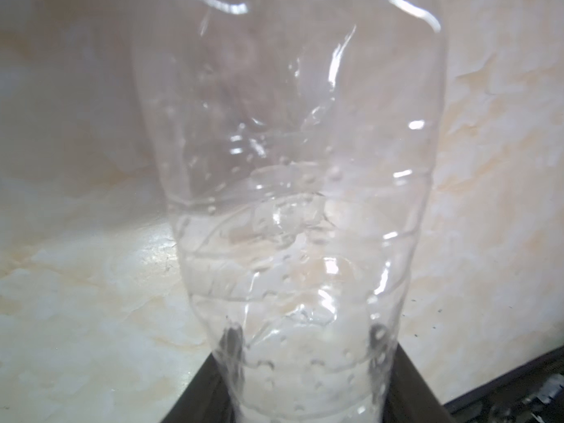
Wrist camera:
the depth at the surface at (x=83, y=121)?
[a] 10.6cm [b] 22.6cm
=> [a]
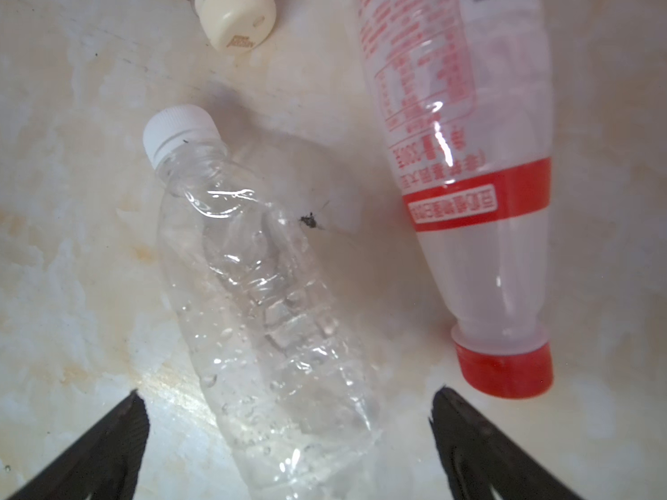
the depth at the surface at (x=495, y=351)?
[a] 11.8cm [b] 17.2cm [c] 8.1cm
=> [a]
